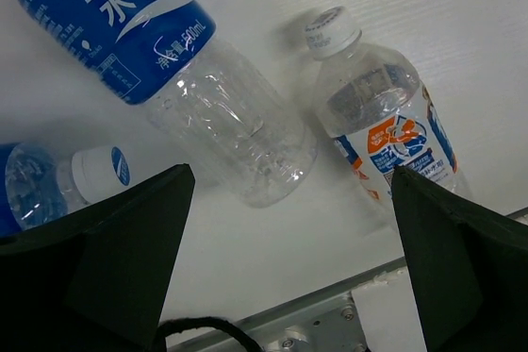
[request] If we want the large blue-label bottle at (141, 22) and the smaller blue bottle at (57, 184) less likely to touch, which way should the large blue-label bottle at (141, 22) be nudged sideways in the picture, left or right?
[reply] Right
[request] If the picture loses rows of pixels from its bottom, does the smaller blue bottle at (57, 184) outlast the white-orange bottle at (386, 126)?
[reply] No
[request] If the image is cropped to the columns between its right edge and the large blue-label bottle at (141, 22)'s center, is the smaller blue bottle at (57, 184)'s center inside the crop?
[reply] No
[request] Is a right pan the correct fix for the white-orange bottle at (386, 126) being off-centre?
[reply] Yes
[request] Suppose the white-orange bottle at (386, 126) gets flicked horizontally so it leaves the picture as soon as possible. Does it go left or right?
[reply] Right
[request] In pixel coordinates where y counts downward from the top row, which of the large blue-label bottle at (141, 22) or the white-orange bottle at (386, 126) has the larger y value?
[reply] The white-orange bottle
